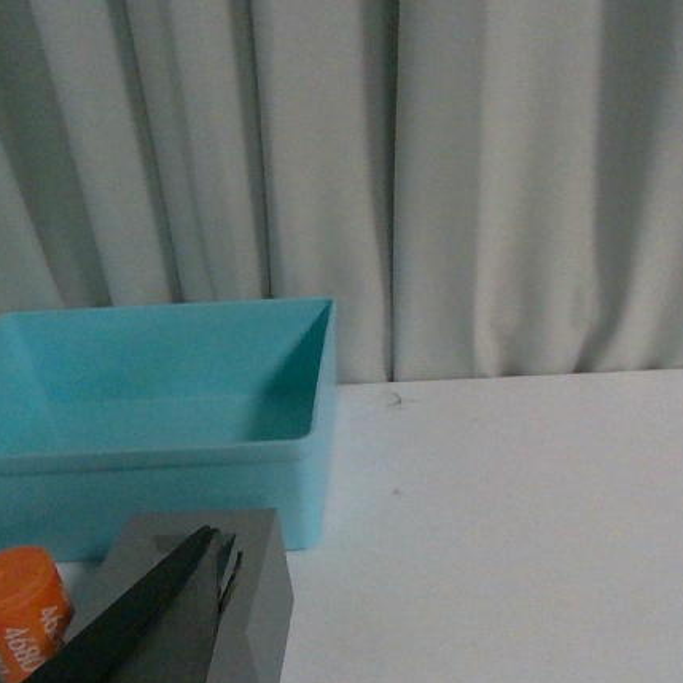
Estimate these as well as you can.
Q1. Which direction, left or right, would you tug the orange plastic cylinder near [13, 604] to get it farther from the middle of the image? Format: JSON
A1. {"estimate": "left"}

Q2. Where should a robot be, left or right of the orange plastic cylinder near [13, 604], to pull it away from the side edge of the picture it's nearest? Format: JSON
A2. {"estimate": "right"}

